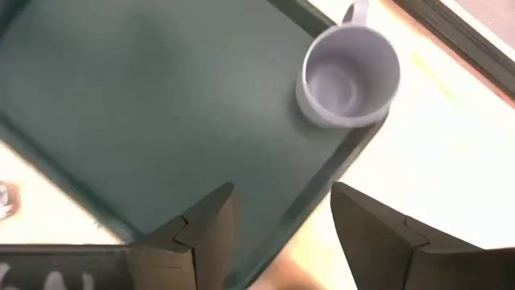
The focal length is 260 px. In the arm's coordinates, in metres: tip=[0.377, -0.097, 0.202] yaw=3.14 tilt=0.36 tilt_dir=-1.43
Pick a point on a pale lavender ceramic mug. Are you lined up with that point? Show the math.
Pale lavender ceramic mug: pixel (347, 78)
Spot straight below the gripper: (276, 160)
Gap right in the image ≈ 0.084 m
Gap up in the image ≈ 0.099 m
Image right, in the arm's axes = (cos(yaw), sin(yaw)) = (cos(3.14), sin(3.14)) = (-1.000, 0.002)
Image up, in the arm's axes = (-sin(yaw), cos(yaw)) = (-0.002, -1.000)
Move = gap right × image right + gap up × image up = 0.084 × (-1.000, 0.002) + 0.099 × (-0.002, -1.000) = (-0.084, -0.099) m
Target = tip + move = (0.377, -0.097) + (-0.084, -0.099) = (0.293, -0.196) m
Length of the move = √((-0.084)² + (-0.099)²) = 0.130 m
Lined up (within 0.02 m)? 0.130 ≥ 0.02, so no
